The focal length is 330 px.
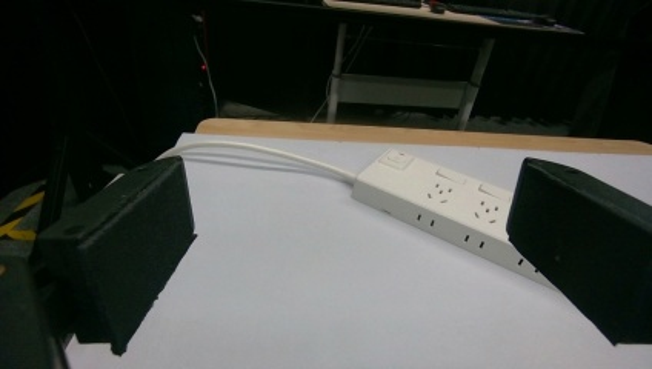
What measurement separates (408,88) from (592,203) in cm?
188.8

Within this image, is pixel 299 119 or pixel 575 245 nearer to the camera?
pixel 575 245

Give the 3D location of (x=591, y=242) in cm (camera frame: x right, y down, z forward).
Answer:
(5.5, 1.2, 6.9)

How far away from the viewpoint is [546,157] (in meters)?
0.476

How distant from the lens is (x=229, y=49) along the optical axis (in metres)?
1.938

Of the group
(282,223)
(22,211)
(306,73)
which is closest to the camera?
(282,223)

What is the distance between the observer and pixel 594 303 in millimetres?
69

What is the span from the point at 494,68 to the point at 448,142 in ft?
7.202

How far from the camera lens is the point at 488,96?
8.048 feet

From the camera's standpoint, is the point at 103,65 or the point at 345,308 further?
the point at 103,65

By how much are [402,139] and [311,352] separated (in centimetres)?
38.5

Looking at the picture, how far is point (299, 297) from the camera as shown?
0.235 m

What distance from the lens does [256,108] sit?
2062mm

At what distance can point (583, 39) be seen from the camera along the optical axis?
117.5 centimetres

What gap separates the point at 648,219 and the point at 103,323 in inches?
4.02

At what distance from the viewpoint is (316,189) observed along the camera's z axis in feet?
1.147

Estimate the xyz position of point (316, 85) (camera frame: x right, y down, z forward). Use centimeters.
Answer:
(-5.8, -57.5, 192.9)
